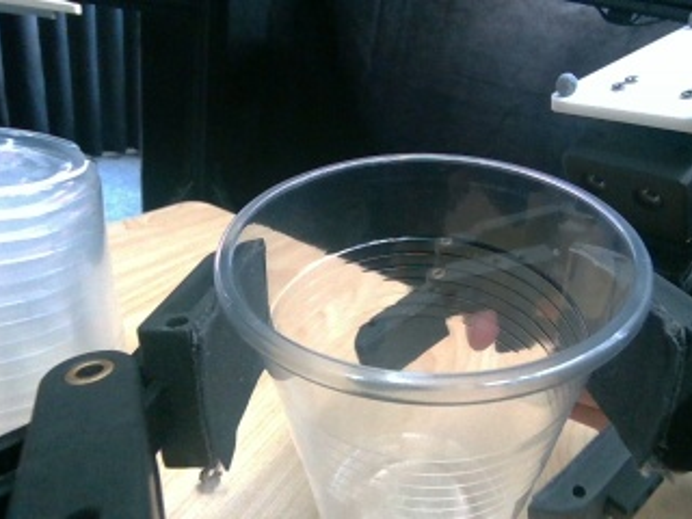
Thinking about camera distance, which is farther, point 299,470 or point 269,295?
point 299,470

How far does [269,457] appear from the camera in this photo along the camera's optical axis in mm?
274

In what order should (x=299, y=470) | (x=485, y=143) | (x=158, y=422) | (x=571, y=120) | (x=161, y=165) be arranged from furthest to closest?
(x=161, y=165) → (x=485, y=143) → (x=571, y=120) → (x=299, y=470) → (x=158, y=422)

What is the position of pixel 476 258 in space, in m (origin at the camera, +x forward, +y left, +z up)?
(0.137, -0.039, 0.000)

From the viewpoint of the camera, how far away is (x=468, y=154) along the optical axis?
3.948ft

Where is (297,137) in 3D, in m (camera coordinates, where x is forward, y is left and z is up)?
(1.415, 0.143, 0.365)

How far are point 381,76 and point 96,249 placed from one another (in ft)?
4.00

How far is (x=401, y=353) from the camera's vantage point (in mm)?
158

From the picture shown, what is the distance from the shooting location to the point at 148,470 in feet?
0.19

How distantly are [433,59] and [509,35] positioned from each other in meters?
0.19

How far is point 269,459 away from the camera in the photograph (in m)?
0.27

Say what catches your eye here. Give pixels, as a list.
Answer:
- single clear plastic cup (433, 357)

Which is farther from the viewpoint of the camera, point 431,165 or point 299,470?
point 299,470

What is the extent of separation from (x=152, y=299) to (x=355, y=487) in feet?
1.15

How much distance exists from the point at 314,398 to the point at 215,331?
21 millimetres

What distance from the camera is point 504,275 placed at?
0.13m

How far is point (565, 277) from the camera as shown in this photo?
0.341 ft

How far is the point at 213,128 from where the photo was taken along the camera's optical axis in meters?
1.39
